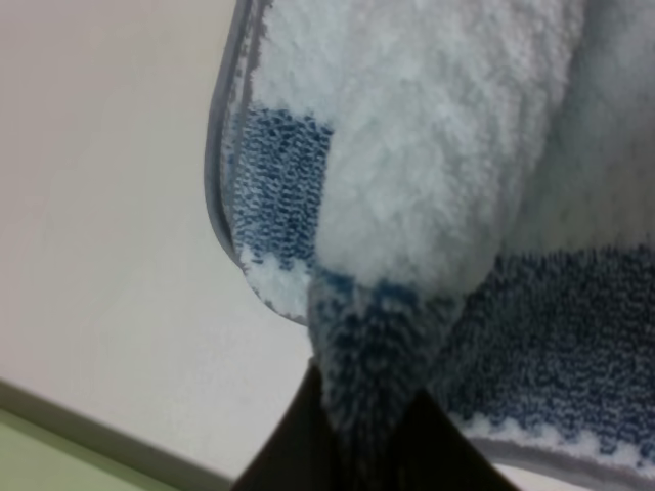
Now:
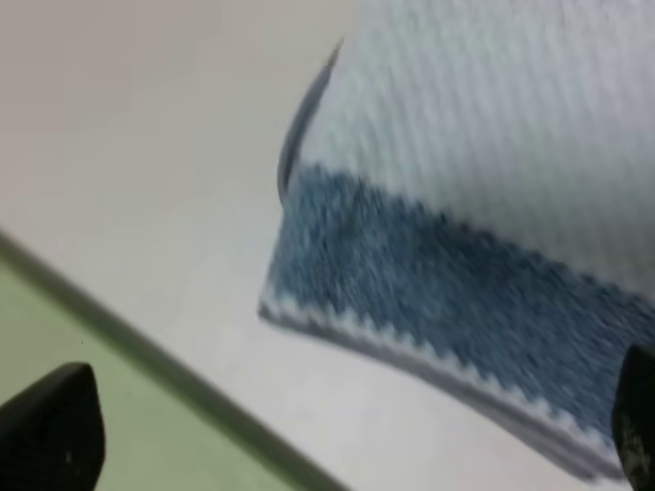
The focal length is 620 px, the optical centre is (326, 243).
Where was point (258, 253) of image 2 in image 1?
[213, 300]
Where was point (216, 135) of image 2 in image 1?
[125, 179]
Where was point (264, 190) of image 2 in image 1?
[197, 228]
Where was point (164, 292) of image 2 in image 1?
[127, 369]
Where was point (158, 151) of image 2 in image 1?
[69, 215]
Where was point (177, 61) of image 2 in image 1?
[56, 106]
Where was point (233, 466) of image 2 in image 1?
out of view
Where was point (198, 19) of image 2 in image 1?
[62, 51]
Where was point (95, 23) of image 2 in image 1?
out of view
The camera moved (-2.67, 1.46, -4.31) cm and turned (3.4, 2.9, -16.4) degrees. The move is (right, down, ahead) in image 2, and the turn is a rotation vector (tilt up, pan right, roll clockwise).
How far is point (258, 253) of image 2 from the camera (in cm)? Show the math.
In image 1: (213, 300)
Lens distortion: small
With the camera's turn undone = (213, 300) rotated by (-3.4, -2.9, 16.4) degrees = (163, 298)
Shift in x = 163 - 258 = -95 px
Pixels from centre = 163 - 326 = -163 px
Depth = (focal length * move right - pixels from centre * move ahead) / shift = (620 * (-2.67) - (-163) * (-4.31)) / (-95) = (-1655.4 - 702.53) / (-95) = -2357.93 / (-95) = 24.8 cm
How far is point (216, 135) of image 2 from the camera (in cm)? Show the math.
In image 1: (125, 179)
Lens distortion: small
With the camera's turn undone = (125, 179) rotated by (-3.4, -2.9, 16.4) degrees = (113, 156)
Shift in x = 113 - 216 = -103 px
Pixels from centre = 113 - 326 = -213 px
Depth = (focal length * move right - pixels from centre * move ahead) / shift = (620 * (-2.67) - (-213) * (-4.31)) / (-103) = (-1655.4 - 918.03) / (-103) = -2573.43 / (-103) = 25.0 cm
